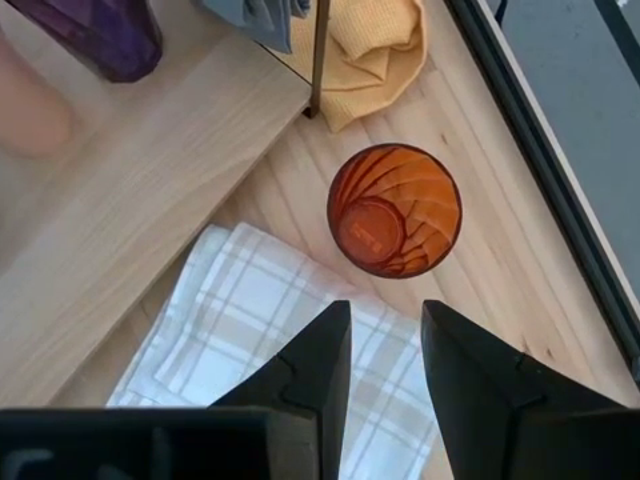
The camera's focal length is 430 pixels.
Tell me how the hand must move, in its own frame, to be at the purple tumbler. Left: 16.8 cm, then up: 8.8 cm, then forward: 20.6 cm
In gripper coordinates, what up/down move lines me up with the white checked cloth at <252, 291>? Down: 10.5 cm
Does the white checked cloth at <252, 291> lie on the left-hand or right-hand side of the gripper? Left
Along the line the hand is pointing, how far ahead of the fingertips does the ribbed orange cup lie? 27.6 cm
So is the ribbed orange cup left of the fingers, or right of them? Right
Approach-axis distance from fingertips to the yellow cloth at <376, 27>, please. 32.7 cm
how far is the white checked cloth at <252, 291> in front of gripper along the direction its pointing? 22.1 cm
